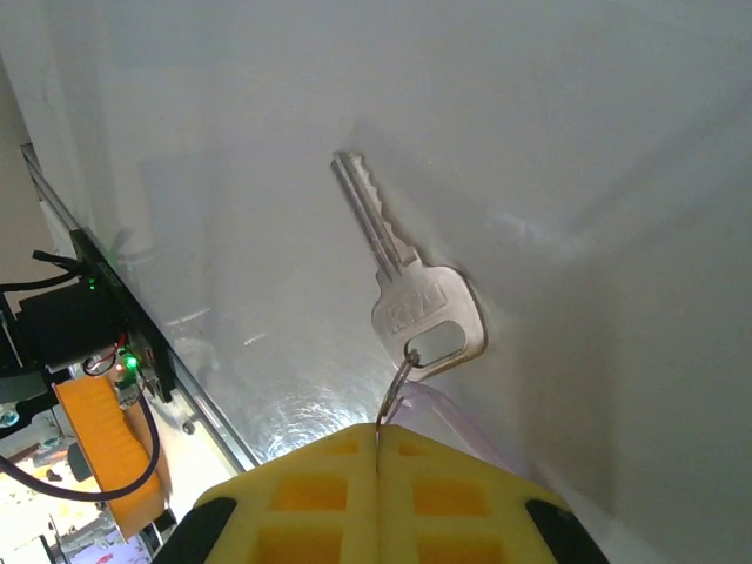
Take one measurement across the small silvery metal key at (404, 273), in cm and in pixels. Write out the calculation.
Actual size ≈ 5.4 cm
Endpoints: (343, 151), (450, 366)
Apparent size = √((450 − 343)² + (366 − 151)²) = 240 px
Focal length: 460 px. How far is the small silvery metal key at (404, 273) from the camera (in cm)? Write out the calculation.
Distance = focal length × actual size / apparent size = 460 × 5.4 / 240 = 10.3 cm
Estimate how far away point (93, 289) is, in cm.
36.6
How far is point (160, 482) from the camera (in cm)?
63.2
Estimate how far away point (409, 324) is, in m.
0.10
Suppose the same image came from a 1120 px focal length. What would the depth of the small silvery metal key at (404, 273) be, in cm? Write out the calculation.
Distance = focal length × actual size / apparent size = 1120 × 5.4 / 240 = 25.2 cm
